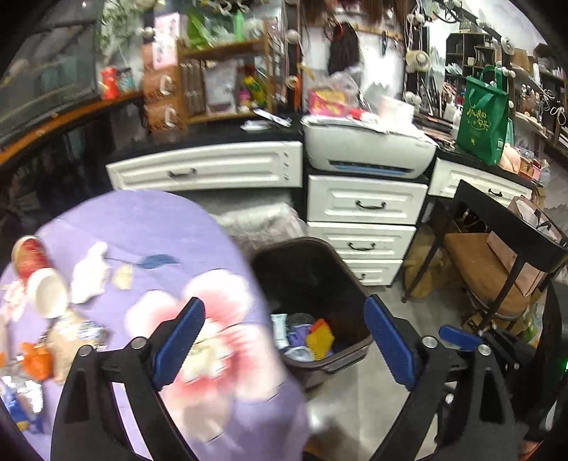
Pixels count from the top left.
Check whether the distance from the camera to the purple wrapper at x=298, y=334 is below 100 centimetres.
(1) No
(2) Yes
(2) Yes
nearer the camera? the purple floral cloth at x=142, y=226 or the dark brown trash bin at x=309, y=242
(1) the purple floral cloth
(2) the dark brown trash bin
(1) the purple floral cloth
Where along the depth axis is the printer at x=369, y=149, counting from the camera?
(1) 54.5 centimetres
(2) 37.0 centimetres
(1) 54.5 centimetres
